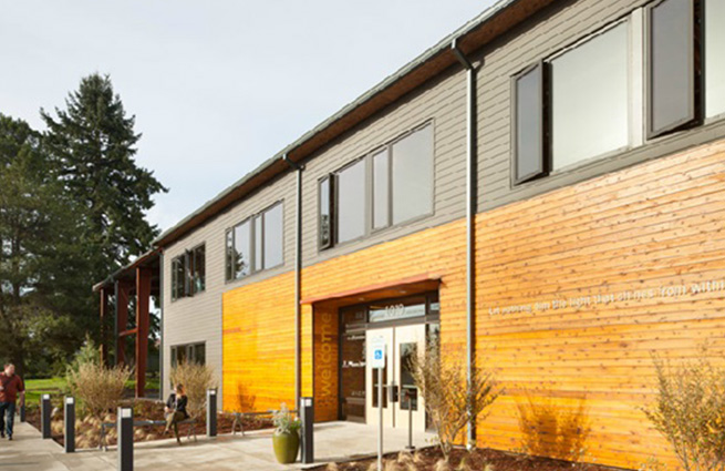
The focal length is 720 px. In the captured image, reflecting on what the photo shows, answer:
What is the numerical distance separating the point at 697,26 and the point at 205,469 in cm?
915

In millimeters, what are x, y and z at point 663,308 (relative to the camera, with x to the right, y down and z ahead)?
(3576, 868, 8516)

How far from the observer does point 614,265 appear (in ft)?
30.3

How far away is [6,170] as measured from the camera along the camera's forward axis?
3919cm

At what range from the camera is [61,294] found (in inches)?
1537

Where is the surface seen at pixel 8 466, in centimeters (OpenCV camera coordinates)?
(-599, 389, 1212)

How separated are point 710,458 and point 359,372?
9891mm

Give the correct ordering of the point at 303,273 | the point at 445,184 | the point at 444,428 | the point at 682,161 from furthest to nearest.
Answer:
the point at 303,273 > the point at 445,184 > the point at 444,428 > the point at 682,161

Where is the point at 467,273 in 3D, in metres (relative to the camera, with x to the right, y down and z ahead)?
(1.72, 0.62, 11.73)

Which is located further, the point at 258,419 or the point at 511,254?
the point at 258,419

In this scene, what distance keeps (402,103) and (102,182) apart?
51.2 m

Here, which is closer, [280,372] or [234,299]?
[280,372]

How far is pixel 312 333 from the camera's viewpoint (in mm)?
17062

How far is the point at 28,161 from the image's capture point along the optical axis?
4519cm

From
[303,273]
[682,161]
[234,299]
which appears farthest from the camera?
[234,299]

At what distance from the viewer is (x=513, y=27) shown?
11383mm

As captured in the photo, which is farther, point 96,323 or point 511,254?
point 96,323

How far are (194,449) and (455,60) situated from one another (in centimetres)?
860

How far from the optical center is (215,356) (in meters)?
23.2

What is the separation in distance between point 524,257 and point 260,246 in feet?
36.7

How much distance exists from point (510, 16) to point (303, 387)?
33.0 ft

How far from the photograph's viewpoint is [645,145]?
355 inches

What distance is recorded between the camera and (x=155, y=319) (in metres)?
56.7
